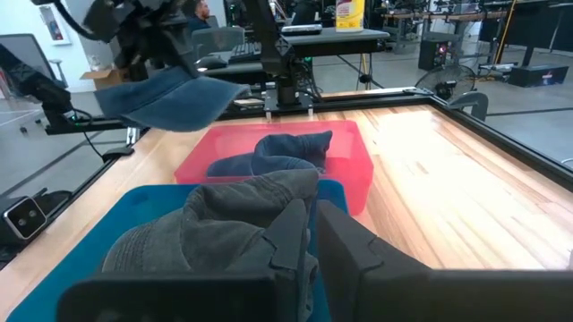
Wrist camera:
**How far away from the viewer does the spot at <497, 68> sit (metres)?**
3.434 metres

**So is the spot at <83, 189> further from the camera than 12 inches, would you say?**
yes

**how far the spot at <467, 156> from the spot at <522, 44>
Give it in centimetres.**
414.6 centimetres

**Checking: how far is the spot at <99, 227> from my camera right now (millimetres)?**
292 millimetres

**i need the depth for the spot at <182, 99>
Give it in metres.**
0.376 metres

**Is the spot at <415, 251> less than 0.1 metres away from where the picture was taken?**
no

